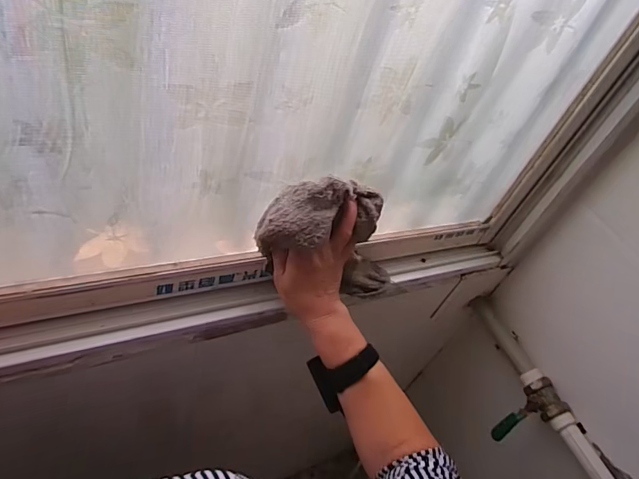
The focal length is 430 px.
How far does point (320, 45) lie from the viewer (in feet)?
1.207

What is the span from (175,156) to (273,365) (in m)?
1.167

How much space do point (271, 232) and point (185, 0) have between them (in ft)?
0.732

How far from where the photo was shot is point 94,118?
336 mm

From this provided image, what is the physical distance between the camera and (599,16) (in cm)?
48.1

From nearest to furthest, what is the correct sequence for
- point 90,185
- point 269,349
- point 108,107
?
point 108,107 → point 90,185 → point 269,349

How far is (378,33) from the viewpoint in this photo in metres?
0.383

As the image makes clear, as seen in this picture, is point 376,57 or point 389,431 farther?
point 389,431

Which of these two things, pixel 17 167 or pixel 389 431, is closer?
pixel 17 167

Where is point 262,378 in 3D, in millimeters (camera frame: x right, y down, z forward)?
(-187, 464, 1432)

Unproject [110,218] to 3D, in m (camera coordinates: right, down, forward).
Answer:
(-0.195, -0.020, 0.409)

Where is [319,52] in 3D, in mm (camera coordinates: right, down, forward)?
(0, -162, 372)

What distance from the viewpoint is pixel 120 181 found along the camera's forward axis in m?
0.386

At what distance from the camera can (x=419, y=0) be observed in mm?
374

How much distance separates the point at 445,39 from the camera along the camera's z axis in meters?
0.418

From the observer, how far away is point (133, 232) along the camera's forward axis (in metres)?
0.439

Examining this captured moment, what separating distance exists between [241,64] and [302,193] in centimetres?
15.2

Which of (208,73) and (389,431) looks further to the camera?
(389,431)

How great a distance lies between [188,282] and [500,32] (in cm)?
43.8

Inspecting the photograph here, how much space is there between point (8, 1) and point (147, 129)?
0.117 m

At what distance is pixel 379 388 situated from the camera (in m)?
0.473

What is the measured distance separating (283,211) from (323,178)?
62 mm

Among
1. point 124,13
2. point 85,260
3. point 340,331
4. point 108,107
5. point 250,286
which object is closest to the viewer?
point 124,13
